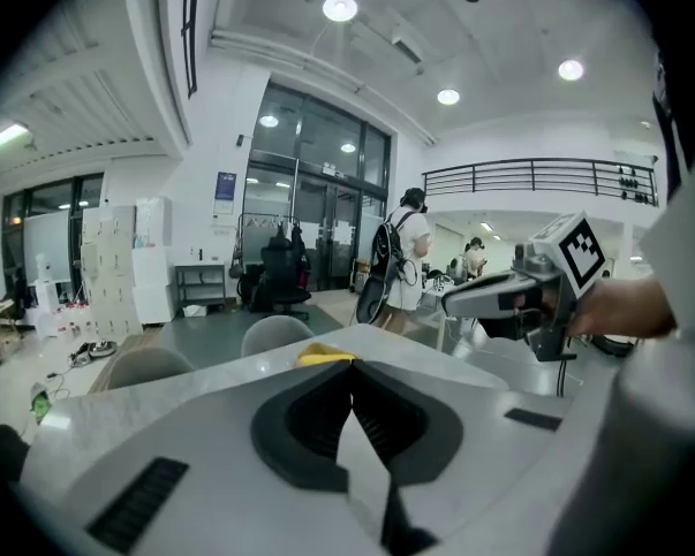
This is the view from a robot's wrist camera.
Find which of point 289,313 and the banana near 323,355 lies farther from the camera.

In this photo, of point 289,313 and the banana near 323,355, the more distant one is point 289,313.

Report the depth value at point 382,121. Report lengths in feet.

The range from the camera to point 382,121 is 10.9 feet.

Range to point 204,312? Report lengths in feet.

Looking through the camera, point 204,312 is about 7.0 feet away.

Which is the more faraway one, point 471,195 or point 294,170?

Between point 471,195 and point 294,170, the more distant from the lens is point 471,195.

